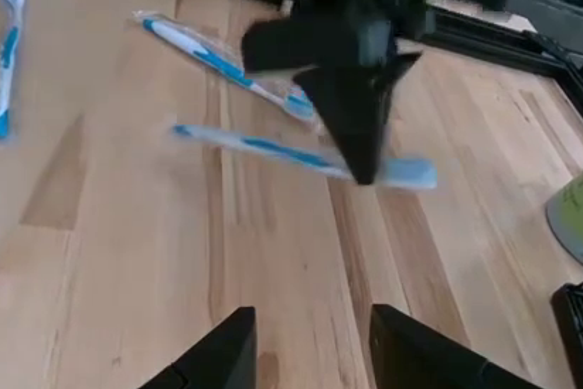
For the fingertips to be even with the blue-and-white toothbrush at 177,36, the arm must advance 0.368 meters.
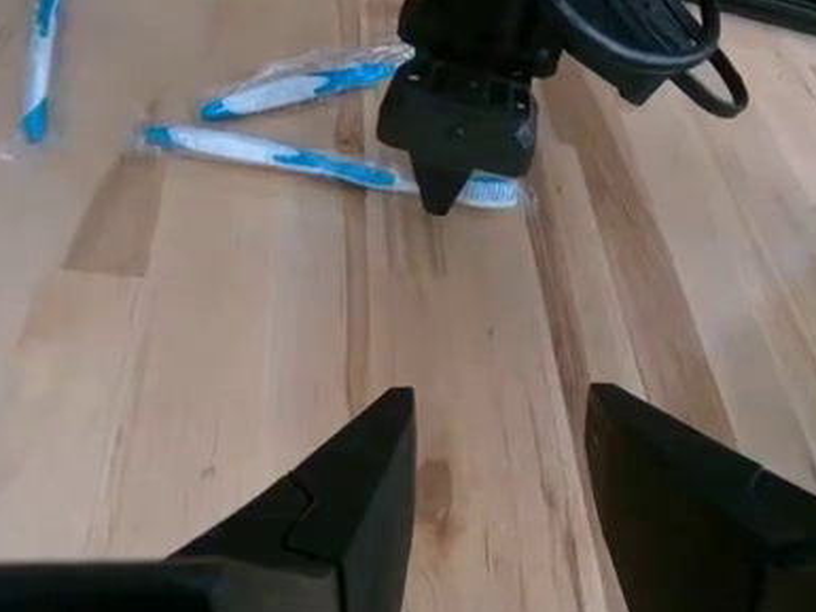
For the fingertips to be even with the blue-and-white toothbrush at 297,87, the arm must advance 0.287 meters.
